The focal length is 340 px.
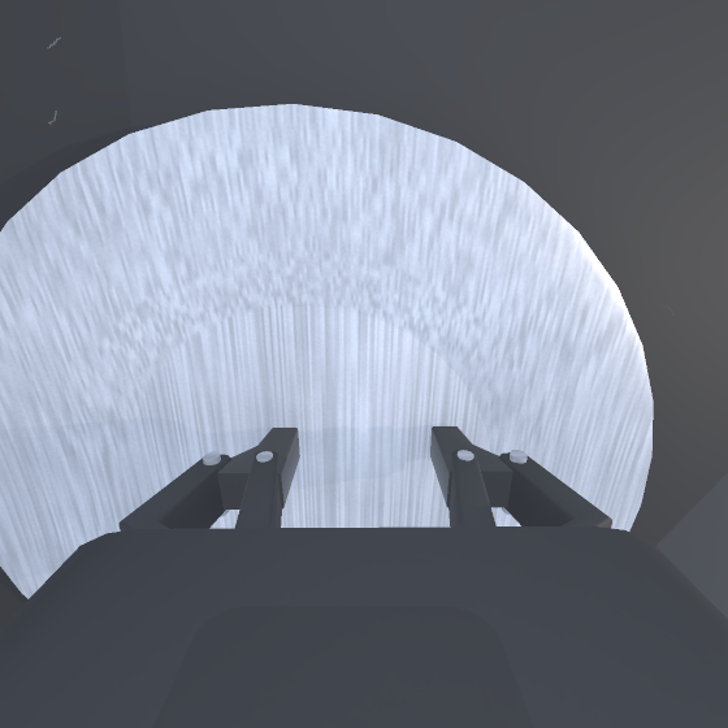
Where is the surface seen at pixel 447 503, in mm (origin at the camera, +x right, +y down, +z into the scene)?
(24, 40, 96)

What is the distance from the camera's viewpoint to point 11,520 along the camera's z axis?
11.6 cm

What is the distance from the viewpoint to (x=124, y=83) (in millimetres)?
90

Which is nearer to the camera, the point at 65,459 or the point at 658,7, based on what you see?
the point at 658,7

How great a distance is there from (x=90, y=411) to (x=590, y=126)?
17.5 cm

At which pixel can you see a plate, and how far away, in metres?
(300, 326), 0.107 metres

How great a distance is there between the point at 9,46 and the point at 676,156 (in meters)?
0.184

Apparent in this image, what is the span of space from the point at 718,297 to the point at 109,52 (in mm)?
193

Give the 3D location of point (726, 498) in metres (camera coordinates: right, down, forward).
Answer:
(0.148, 0.055, 0.137)

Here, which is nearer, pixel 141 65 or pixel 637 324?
pixel 141 65

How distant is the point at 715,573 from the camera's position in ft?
0.493

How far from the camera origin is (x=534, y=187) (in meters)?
0.099

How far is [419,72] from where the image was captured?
0.090m

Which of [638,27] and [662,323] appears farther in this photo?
[662,323]

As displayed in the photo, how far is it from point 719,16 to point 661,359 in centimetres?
9.4

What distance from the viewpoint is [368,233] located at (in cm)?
9.2

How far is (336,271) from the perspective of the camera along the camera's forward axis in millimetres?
98

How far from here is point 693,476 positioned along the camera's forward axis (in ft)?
0.433
